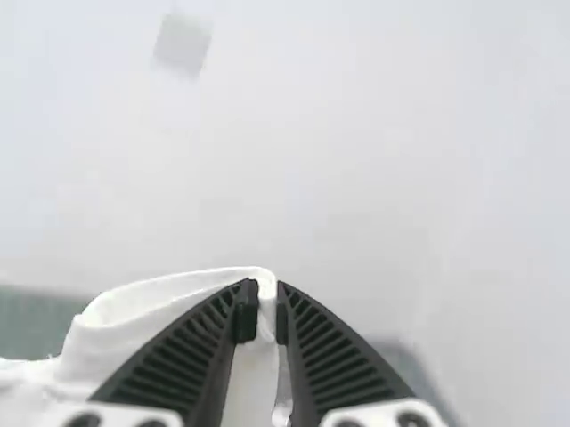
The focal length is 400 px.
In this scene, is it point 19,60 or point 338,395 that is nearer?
point 338,395

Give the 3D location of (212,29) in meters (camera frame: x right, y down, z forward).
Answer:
(-0.097, -0.220, 0.481)

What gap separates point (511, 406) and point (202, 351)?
62.5cm

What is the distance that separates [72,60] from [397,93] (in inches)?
16.29

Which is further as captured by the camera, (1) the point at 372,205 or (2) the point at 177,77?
(1) the point at 372,205

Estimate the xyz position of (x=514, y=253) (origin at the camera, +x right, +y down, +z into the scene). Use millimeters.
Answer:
(323, 59, 591)

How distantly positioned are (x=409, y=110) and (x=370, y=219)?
17.7 centimetres

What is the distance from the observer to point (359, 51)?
53.5 cm

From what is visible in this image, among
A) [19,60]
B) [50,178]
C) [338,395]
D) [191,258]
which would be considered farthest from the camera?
[191,258]

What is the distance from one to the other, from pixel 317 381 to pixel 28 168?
20.88 inches

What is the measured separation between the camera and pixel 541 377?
1.772 feet

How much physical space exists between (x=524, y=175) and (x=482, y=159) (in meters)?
0.07

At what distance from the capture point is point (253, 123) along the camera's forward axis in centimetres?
54.1

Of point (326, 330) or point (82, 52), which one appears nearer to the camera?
point (326, 330)

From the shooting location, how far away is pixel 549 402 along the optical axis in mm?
528

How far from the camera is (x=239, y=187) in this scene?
57.6 centimetres

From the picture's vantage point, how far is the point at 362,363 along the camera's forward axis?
0.09m

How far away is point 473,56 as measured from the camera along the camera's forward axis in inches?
22.52

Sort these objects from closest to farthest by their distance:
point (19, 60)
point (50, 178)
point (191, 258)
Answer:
point (19, 60) < point (50, 178) < point (191, 258)

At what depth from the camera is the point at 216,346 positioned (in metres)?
0.10

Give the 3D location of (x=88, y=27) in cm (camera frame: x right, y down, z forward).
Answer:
(-22.7, -20.7, 44.5)

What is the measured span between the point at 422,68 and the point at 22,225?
0.58 metres

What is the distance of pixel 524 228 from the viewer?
1.913ft
